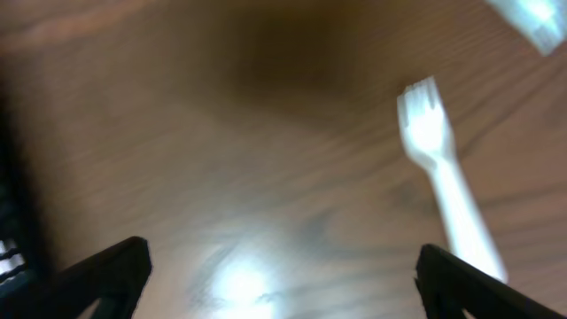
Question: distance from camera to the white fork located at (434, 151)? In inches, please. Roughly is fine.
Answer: Maybe 8 inches.

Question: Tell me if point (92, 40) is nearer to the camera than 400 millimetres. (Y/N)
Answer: Y.

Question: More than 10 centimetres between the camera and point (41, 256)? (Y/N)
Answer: Y.

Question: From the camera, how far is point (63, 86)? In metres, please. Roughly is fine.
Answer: Point (63, 86) sits about 0.21 metres away.

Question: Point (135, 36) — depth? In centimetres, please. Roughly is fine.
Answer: Point (135, 36) sits about 21 centimetres away.

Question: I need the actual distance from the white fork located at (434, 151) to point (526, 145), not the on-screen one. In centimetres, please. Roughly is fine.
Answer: Just about 7 centimetres.

